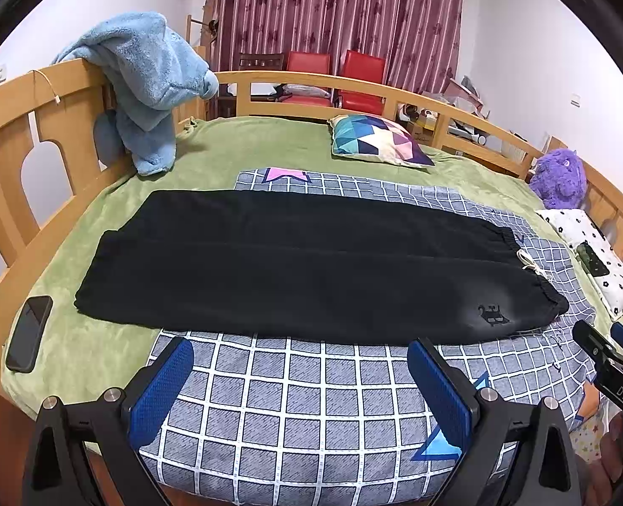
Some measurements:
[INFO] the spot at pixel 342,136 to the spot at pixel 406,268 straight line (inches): 23.5
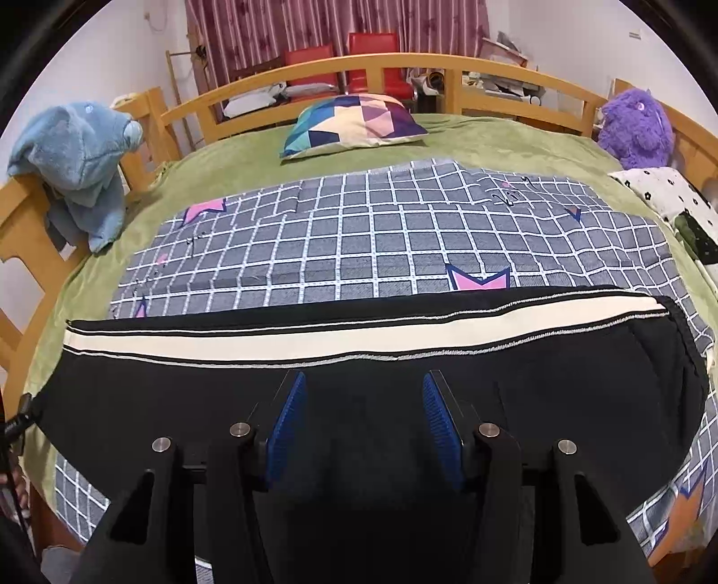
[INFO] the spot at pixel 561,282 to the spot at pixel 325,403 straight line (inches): 12.2
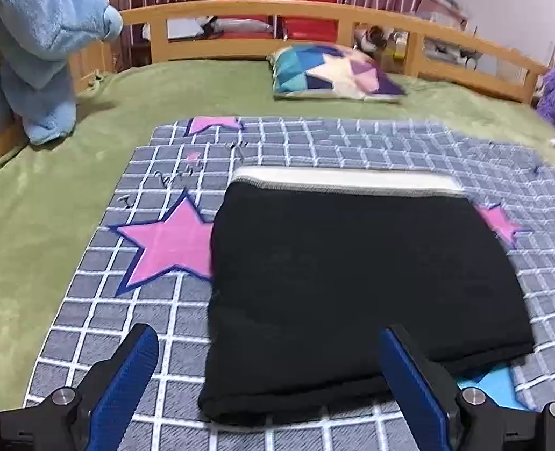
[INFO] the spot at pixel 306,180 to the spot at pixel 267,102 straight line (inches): 18.8
